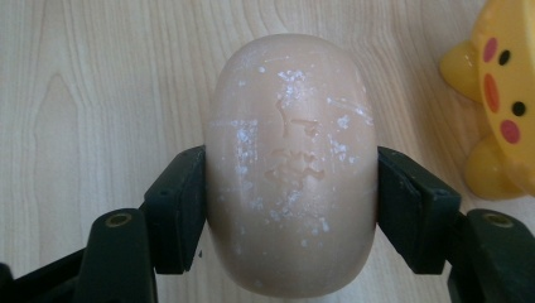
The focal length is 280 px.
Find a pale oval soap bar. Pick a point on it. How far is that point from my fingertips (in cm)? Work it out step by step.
Where the fingertips would meet: pixel (288, 167), depth ~ 11.2 cm
Pale oval soap bar: pixel (290, 133), depth ~ 7.4 cm
Ahead = object depth - fingertip depth = 7.4 - 11.2 = -3.8 cm
Right of the fingertips ~ -0.2 cm
Down from the fingertips ~ -1.1 cm
Total distance = sqrt(ahead**2 + right**2 + down**2) = sqrt((-3.8)**2 + (-0.2)**2 + (-1.1)**2) = 4.0 cm
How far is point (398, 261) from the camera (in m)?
0.133
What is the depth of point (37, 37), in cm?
15.3
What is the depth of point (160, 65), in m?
0.152
